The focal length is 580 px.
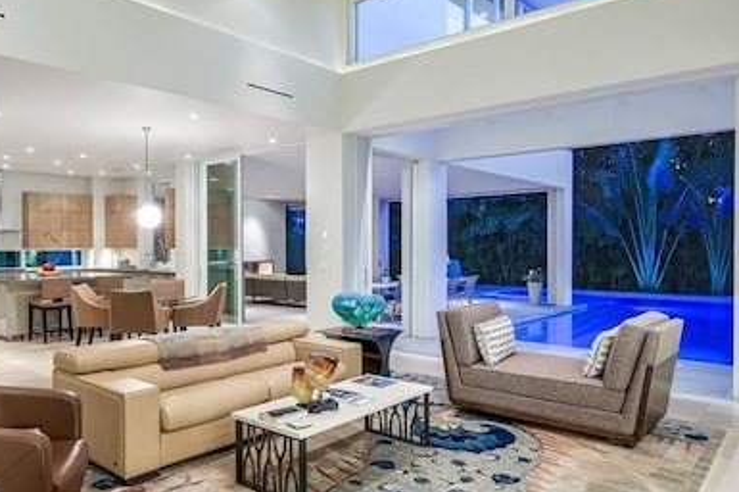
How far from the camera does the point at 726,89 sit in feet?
23.8

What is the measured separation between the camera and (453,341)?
15.9 feet

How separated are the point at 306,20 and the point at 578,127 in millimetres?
4154

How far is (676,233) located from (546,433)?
11.4m

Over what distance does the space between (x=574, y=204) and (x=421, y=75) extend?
9.44 meters

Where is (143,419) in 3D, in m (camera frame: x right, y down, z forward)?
(-1.33, 1.01, 3.23)

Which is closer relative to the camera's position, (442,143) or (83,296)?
(83,296)

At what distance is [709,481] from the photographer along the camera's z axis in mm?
3630

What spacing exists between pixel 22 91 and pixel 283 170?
19.5ft

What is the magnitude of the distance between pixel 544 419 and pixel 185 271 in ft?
22.5

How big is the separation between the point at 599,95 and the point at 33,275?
7.76 m

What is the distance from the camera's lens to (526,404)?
4511mm

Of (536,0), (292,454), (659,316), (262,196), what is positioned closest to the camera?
(292,454)

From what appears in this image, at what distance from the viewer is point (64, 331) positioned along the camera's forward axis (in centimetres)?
835

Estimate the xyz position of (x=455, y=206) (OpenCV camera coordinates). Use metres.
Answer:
(2.49, -1.15, 17.53)

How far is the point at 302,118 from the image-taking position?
7040 mm

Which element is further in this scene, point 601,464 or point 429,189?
point 429,189

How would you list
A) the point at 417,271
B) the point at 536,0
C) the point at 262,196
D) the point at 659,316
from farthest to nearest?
the point at 262,196 → the point at 417,271 → the point at 536,0 → the point at 659,316

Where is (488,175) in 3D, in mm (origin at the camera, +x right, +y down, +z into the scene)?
(2234, -1337, 11432)

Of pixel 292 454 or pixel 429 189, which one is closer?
pixel 292 454

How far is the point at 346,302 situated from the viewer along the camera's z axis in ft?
18.2

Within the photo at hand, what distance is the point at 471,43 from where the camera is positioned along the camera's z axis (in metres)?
6.54

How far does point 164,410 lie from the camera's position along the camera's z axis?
3410 millimetres
